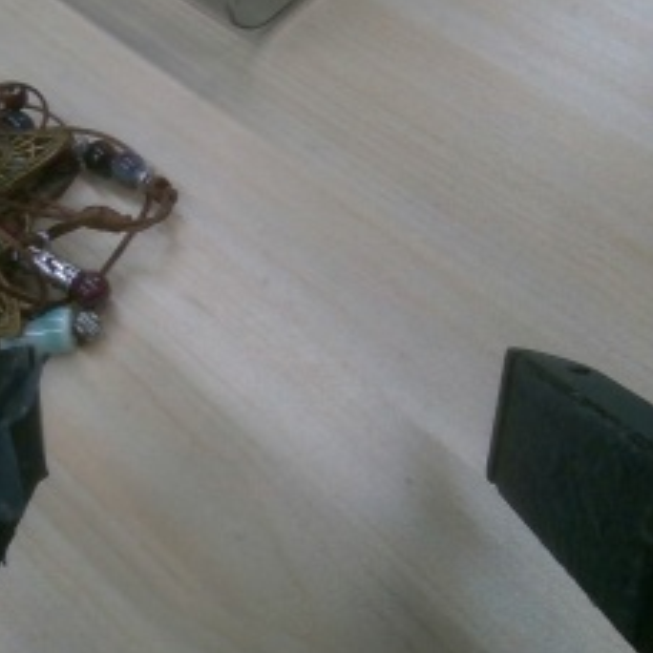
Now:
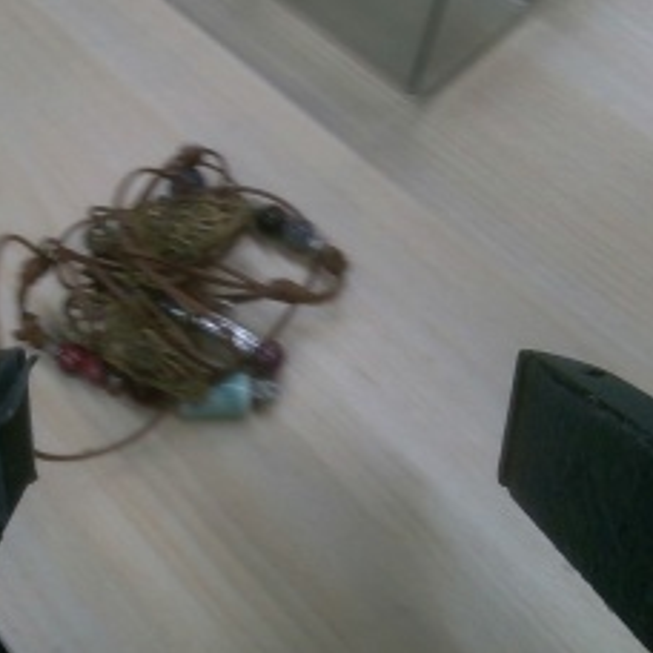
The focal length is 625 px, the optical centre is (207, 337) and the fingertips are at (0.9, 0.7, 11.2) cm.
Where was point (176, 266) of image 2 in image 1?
out of view
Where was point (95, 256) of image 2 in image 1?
out of view
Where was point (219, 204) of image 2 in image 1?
[34, 137]
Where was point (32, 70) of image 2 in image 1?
out of view
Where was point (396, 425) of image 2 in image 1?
[231, 350]
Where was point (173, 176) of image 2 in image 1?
out of view
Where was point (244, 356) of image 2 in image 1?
[63, 287]
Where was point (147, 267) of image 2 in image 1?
out of view
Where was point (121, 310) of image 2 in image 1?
out of view
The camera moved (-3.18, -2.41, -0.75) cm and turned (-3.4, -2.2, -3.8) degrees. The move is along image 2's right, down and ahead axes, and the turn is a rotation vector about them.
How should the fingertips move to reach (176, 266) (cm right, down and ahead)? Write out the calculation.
Match in image 1: out of view, so can't triangulate
Depth ≈ 13.9 cm
Right of the camera = (x - centre x) × depth / focal length = (176 - 207) × 13.9 / 625 = -0.7 cm
Down from the camera = (y - centre y) × depth / focal length = (266 - 337) × 13.9 / 625 = -1.6 cm
Offset = (right, down, depth) - fingertips = (-0.7, -1.6, 13.9) - (0.9, 0.7, 11.2) = (-1.6, -2.3, 2.7) cm
Would closing now pinch that exact spot? no
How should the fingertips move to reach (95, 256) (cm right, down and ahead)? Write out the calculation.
Match in image 1: out of view, so can't triangulate
Depth ≈ 14.6 cm
Right of the camera = (x - centre x) × depth / focal length = (95 - 207) × 14.6 / 625 = -2.6 cm
Down from the camera = (y - centre y) × depth / focal length = (256 - 337) × 14.6 / 625 = -1.9 cm
Offset = (right, down, depth) - fingertips = (-2.6, -1.9, 14.6) - (0.9, 0.7, 11.2) = (-3.5, -2.6, 3.4) cm
Would closing now pinch that exact spot? no
